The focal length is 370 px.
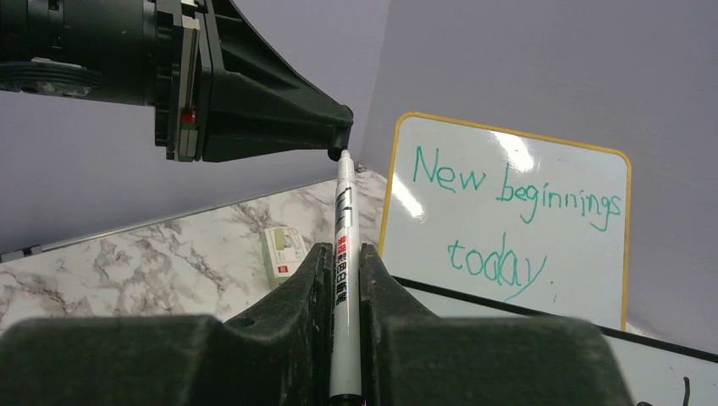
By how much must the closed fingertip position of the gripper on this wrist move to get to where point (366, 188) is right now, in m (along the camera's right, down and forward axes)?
(0.016, -0.058, 0.660)

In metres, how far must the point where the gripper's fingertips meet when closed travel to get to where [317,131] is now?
0.087

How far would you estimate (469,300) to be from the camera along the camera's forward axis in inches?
10.39

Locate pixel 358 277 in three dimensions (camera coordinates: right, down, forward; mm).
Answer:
(-1, 25, 127)

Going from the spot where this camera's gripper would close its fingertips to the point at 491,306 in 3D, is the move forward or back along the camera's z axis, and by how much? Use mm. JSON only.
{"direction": "forward", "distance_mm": 114}

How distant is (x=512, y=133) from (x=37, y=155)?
62.7 centimetres

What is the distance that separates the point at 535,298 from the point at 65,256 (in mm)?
617

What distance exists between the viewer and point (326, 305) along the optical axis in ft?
0.358

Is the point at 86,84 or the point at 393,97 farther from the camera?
the point at 393,97

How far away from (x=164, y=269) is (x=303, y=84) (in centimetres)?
39.0

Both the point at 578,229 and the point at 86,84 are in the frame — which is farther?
the point at 578,229

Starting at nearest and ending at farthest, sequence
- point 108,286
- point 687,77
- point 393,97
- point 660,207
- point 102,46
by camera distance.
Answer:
point 102,46 < point 108,286 < point 687,77 < point 660,207 < point 393,97

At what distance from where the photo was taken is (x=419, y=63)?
0.757 meters

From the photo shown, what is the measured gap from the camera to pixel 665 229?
53.8 centimetres

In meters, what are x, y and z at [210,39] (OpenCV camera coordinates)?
(-0.071, -0.079, 0.173)

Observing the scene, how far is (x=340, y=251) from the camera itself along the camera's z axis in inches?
5.42

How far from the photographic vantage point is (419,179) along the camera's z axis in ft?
1.602

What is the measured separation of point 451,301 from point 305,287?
0.192 m

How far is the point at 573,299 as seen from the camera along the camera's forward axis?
1.603 ft

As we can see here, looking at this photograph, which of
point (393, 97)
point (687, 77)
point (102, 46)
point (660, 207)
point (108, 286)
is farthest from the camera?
point (393, 97)

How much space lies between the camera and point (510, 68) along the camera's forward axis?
635mm

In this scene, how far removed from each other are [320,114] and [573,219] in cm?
44.2

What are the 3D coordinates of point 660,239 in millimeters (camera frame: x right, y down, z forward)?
(449, 51, 546)

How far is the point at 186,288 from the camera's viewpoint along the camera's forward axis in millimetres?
468

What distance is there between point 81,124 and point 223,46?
0.412 m

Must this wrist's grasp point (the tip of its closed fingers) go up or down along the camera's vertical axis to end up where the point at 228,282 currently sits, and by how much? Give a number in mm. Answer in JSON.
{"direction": "down", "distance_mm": 83}
